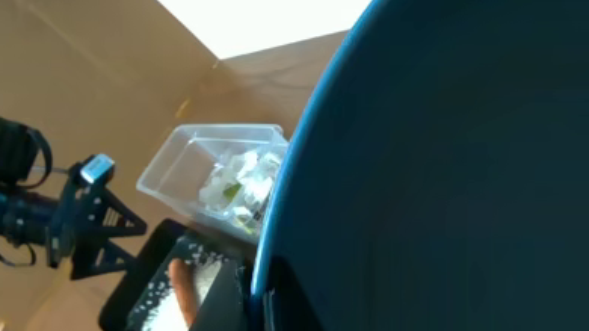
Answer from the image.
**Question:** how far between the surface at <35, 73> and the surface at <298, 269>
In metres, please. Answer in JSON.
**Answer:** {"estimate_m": 1.032}

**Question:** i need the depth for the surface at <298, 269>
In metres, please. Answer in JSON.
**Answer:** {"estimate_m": 0.110}

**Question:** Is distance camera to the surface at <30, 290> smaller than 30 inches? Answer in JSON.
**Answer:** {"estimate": false}

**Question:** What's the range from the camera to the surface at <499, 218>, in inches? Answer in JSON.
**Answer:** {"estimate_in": 5.6}

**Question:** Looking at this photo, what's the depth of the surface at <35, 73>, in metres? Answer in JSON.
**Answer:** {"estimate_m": 0.961}

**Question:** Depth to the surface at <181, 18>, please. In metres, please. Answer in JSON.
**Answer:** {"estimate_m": 1.135}

